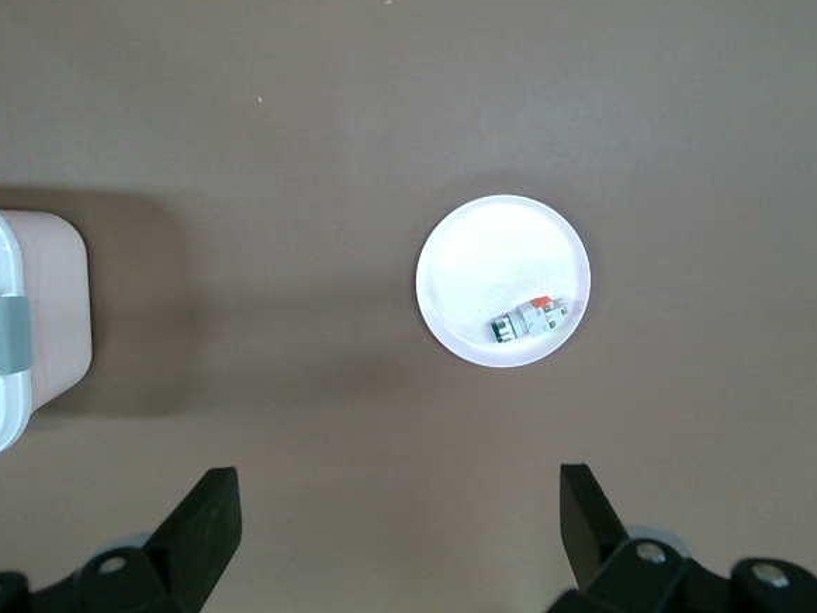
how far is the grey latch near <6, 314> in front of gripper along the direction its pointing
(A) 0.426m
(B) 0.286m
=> (B) 0.286m
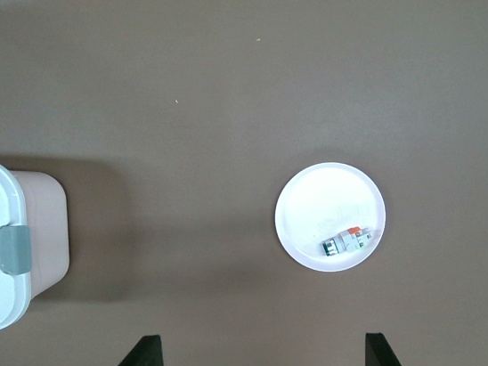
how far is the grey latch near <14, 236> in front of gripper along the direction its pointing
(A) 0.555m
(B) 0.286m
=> (B) 0.286m
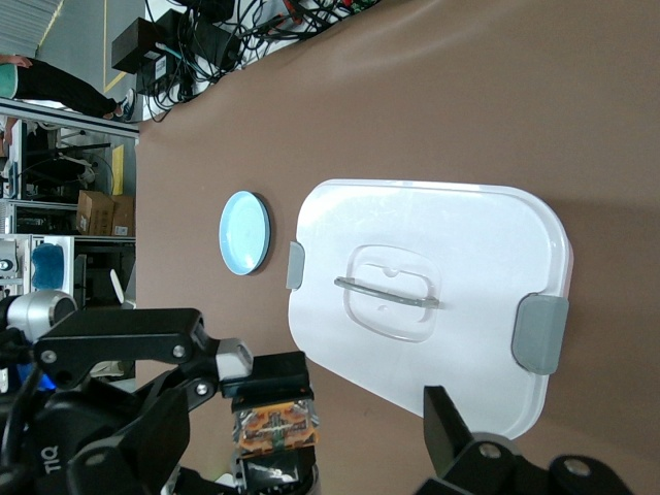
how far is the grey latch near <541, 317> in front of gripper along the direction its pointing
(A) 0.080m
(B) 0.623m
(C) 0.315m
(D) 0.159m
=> (D) 0.159m
